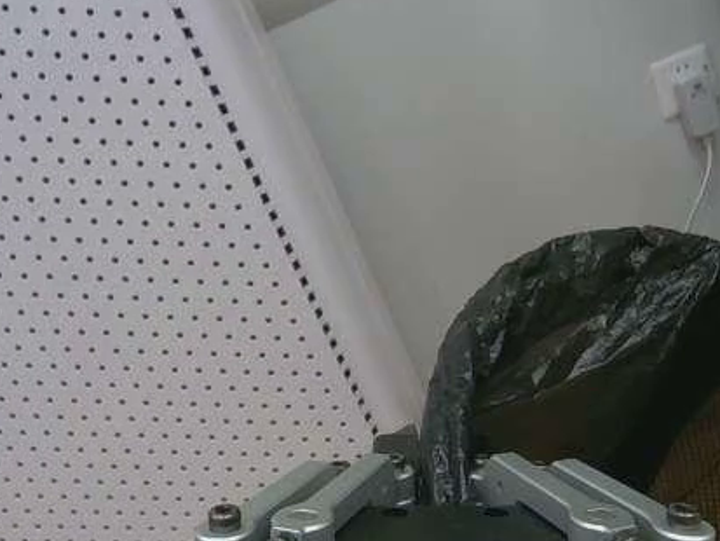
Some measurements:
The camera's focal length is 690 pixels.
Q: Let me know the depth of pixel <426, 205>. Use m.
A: 1.068 meters
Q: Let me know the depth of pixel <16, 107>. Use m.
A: 0.513 meters
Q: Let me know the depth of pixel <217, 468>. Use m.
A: 0.588 meters
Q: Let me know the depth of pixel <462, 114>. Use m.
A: 1.028 meters
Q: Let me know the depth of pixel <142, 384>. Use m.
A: 0.569 meters
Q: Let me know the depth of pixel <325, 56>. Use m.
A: 1.015 meters
